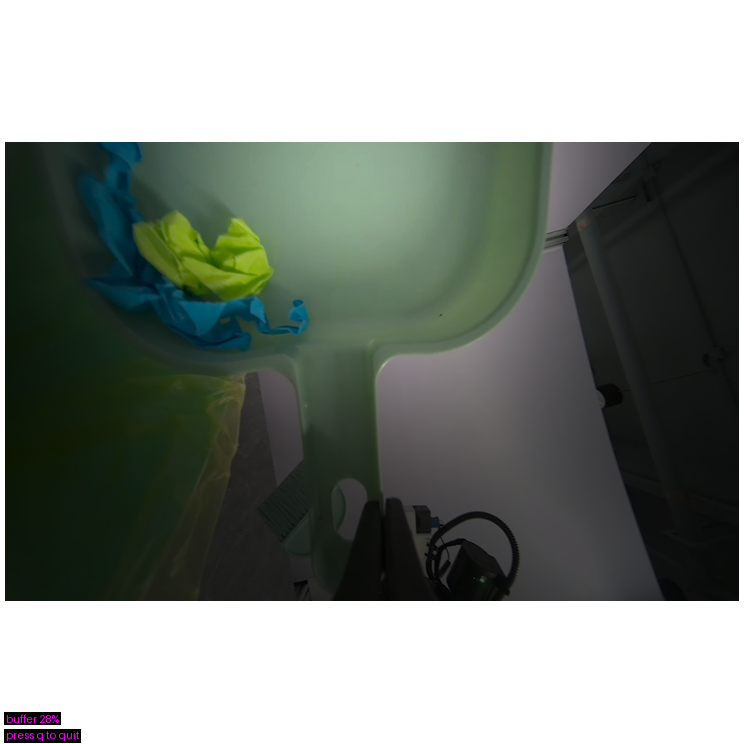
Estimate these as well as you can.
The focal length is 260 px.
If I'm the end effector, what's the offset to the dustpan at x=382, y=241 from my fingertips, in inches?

0.2 in to the right, 3.3 in up, 2.3 in forward

